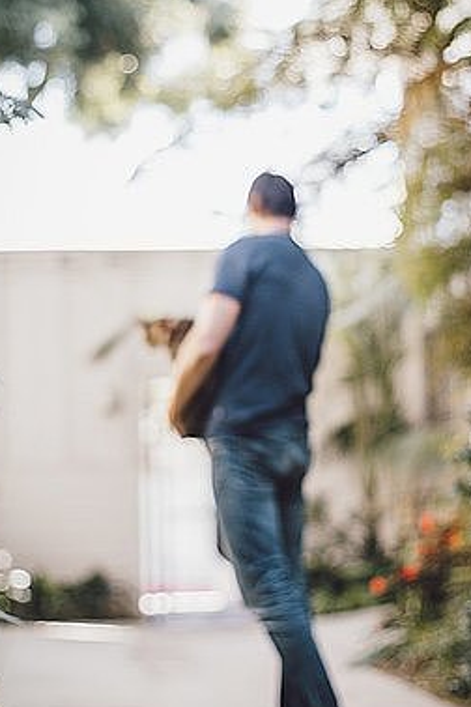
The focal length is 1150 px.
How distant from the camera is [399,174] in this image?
16.3 ft

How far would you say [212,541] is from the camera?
361 inches

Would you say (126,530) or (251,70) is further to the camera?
(126,530)

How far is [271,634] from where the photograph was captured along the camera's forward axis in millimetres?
2944

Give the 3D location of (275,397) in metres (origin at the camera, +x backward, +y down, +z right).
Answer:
(-3.04, 0.12, 0.11)

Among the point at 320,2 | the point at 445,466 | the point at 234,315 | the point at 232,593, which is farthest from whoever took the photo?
the point at 232,593

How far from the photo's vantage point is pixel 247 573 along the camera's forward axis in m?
2.96

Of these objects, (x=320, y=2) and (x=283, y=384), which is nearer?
(x=283, y=384)

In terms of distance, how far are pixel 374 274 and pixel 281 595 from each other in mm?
4153

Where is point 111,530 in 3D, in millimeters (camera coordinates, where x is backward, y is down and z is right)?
(-9274, 1409, -992)

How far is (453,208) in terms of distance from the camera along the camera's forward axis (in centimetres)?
514

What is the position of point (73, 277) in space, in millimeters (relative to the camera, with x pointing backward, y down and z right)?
(-9338, -615, -1311)

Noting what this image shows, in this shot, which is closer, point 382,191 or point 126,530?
point 382,191

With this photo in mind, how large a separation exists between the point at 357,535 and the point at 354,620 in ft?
7.67

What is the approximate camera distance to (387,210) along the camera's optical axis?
5099mm

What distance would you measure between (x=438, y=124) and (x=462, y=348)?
1076 millimetres

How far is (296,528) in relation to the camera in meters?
3.17

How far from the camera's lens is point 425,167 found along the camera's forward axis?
4987mm

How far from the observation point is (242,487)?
298 centimetres

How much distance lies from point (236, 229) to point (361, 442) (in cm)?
492

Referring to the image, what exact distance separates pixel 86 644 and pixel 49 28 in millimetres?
3873

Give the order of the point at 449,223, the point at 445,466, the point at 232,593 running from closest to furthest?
the point at 449,223 → the point at 445,466 → the point at 232,593

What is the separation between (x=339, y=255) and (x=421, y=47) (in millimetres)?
2499
